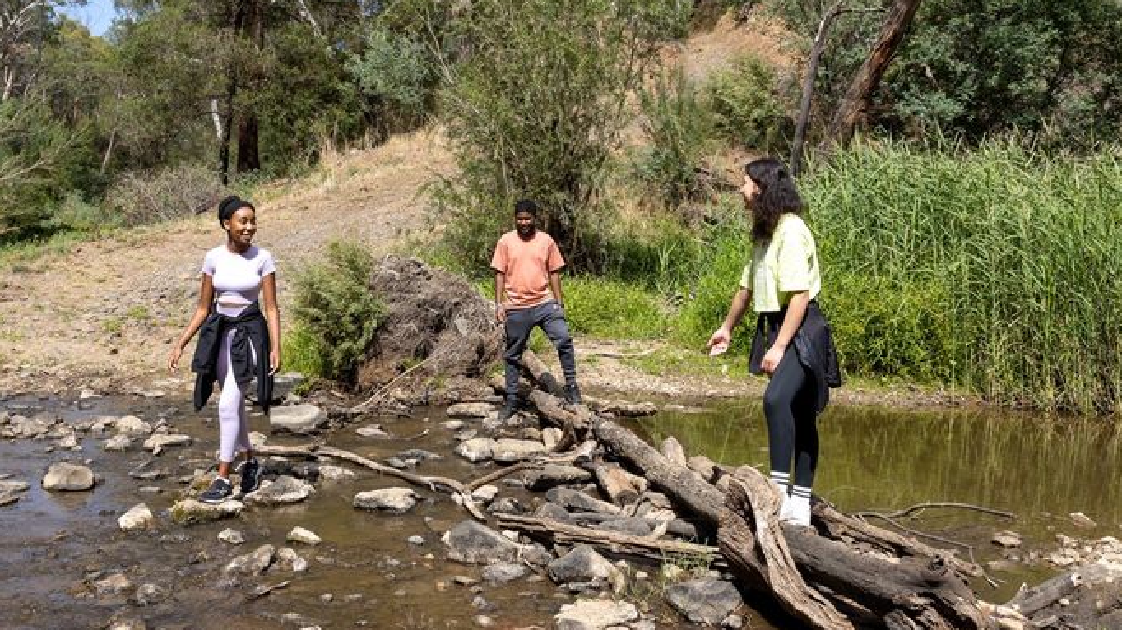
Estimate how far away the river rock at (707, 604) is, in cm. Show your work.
Edges: (663, 593), (741, 605)
Real span: about 41.5 cm
Apparent span = sqrt((741 - 663)^2 + (605 - 593)^2) = 79 px
Focal length: about 1090 px
Distance from the camera = focal length * real span / apparent span = 1090 * 41.5 / 79 = 572.6 cm
